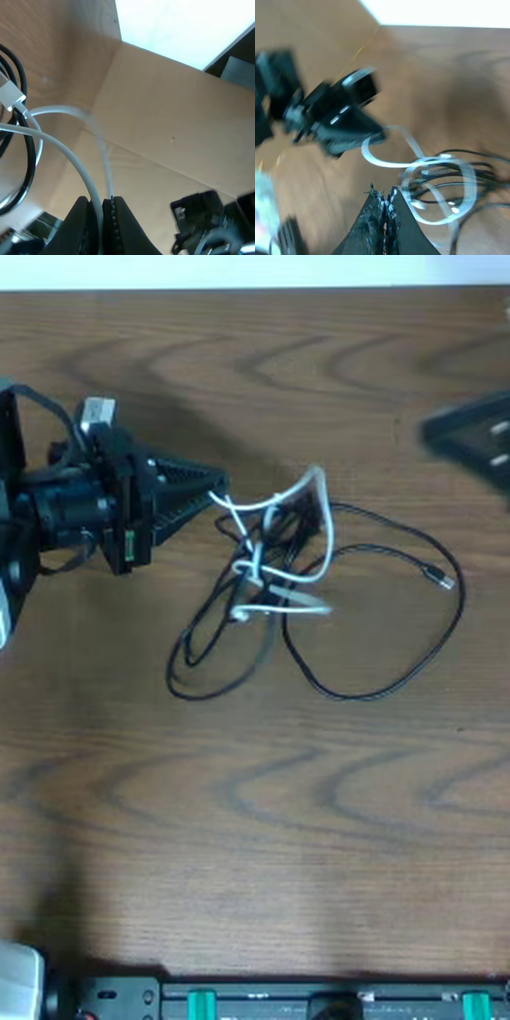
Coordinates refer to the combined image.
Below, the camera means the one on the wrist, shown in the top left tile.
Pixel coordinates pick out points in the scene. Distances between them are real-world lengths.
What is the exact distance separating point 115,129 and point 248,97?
534mm

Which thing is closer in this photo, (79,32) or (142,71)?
(79,32)

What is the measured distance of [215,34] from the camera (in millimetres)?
702

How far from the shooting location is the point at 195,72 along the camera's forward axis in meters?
0.958

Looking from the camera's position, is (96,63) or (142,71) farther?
(142,71)

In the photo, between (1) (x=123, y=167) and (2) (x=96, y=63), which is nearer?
(2) (x=96, y=63)

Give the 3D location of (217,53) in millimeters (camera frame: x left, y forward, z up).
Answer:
(-297, 803, 247)

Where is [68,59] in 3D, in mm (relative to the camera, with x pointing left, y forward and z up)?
(141, 535, 163)

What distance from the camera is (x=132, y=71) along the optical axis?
97.5cm

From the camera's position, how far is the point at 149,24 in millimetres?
771

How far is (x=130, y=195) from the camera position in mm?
976

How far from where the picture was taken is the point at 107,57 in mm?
869

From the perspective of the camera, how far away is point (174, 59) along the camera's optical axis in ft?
3.167

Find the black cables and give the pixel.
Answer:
[18, 67]

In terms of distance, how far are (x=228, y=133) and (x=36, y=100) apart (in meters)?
0.755

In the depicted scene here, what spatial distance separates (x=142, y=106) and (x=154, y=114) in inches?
2.32

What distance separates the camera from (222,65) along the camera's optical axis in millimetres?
971

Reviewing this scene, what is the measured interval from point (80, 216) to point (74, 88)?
0.623 meters
